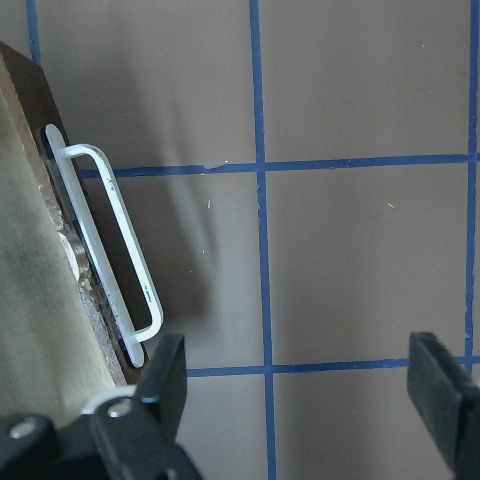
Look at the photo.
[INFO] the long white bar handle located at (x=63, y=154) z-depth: 36.1 centimetres
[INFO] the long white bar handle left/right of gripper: left
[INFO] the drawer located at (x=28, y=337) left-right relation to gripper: left
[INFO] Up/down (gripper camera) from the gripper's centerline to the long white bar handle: up
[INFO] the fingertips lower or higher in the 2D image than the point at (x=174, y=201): lower
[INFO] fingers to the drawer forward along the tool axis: 23.4 centimetres
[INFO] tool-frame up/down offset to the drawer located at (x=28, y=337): down: 10.0 centimetres
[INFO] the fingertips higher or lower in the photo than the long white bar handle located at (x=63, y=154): lower
